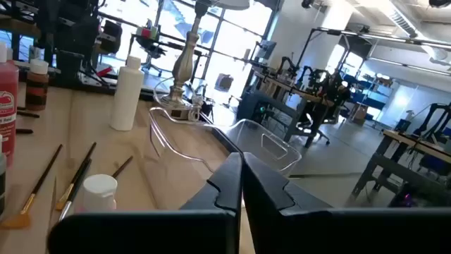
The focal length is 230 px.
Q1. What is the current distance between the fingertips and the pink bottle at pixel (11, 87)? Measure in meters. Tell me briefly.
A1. The pink bottle at pixel (11, 87) is located 0.318 m from the end effector's fingertips.

